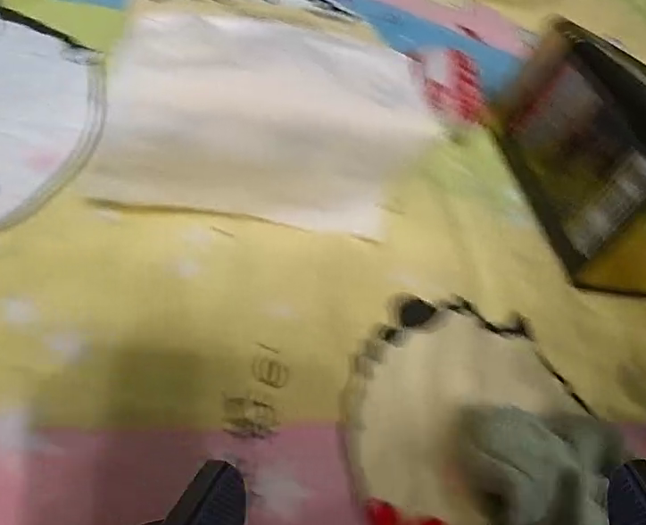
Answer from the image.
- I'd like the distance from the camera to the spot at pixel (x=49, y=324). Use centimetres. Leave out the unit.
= 15.3
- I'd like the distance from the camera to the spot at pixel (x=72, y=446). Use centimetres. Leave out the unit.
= 13.2
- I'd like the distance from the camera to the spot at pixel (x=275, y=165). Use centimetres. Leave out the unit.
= 19.2
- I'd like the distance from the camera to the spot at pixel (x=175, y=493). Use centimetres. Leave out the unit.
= 13.4
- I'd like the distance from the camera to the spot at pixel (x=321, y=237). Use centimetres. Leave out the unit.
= 21.8
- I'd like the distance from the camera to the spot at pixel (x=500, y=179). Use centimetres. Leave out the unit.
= 30.4
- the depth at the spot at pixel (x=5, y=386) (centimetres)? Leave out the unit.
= 13.5
